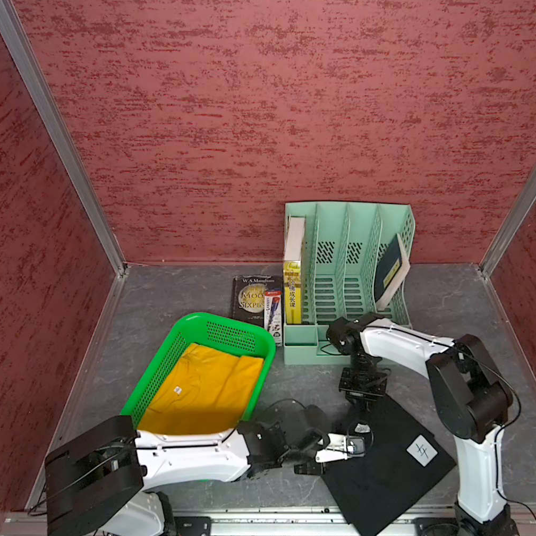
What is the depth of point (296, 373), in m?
0.990
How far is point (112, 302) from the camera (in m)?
1.188
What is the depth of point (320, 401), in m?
0.938
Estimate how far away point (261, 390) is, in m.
0.859
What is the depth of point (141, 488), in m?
0.428
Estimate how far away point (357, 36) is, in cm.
76.9
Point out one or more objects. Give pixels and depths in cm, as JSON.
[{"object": "yellow book", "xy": [292, 259], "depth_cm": 86.4}, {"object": "dark green notebook", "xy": [392, 266], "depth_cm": 102.7}, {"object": "black moon book", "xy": [248, 290], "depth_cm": 114.0}, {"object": "pencil box", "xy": [273, 300], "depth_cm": 109.3}]
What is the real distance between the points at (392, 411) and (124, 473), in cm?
65.3
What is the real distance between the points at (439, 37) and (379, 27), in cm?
12.5
